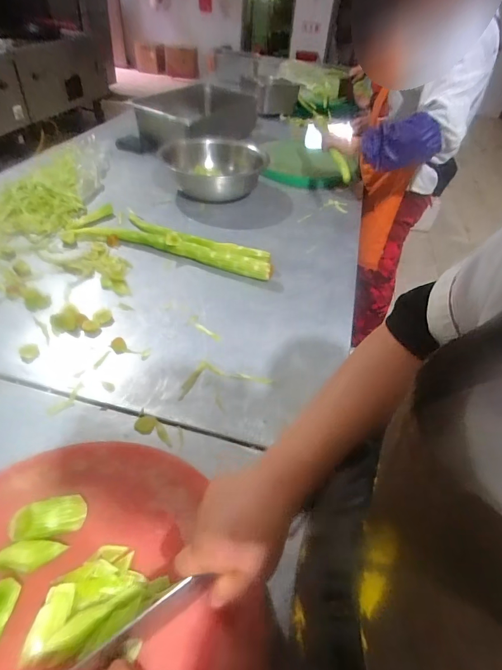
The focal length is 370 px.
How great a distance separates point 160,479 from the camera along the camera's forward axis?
1.575 feet

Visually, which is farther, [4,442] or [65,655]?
[4,442]

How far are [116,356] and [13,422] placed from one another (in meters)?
0.183

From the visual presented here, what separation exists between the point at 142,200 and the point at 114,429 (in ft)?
2.774

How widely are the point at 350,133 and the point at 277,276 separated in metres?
0.996

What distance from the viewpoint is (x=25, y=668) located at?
33.5 centimetres

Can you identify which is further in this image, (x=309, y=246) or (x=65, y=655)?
(x=309, y=246)

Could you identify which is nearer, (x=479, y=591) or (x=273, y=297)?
(x=479, y=591)

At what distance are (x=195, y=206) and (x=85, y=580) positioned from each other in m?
1.028

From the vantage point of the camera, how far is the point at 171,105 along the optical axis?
1.765 metres

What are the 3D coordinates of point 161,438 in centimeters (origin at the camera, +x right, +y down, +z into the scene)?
(-13.4, 15.4, 55.4)

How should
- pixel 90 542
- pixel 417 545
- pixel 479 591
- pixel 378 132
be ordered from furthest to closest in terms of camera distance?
pixel 378 132 → pixel 90 542 → pixel 417 545 → pixel 479 591

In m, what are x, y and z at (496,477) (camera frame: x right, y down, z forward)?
(0.111, 0.065, 0.169)

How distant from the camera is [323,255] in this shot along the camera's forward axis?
38.18 inches

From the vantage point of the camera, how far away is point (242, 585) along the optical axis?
31.8 centimetres

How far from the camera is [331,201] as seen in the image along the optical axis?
1.282m

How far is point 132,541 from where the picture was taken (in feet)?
1.407

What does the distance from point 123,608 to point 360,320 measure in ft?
4.817

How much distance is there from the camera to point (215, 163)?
1.307 m

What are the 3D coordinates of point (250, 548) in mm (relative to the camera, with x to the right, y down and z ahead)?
(0, 180, 313)

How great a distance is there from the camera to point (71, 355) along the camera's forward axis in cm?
65.7

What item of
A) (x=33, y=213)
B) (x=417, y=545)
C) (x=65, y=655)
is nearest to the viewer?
(x=417, y=545)

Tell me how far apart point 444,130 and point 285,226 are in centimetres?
48.4
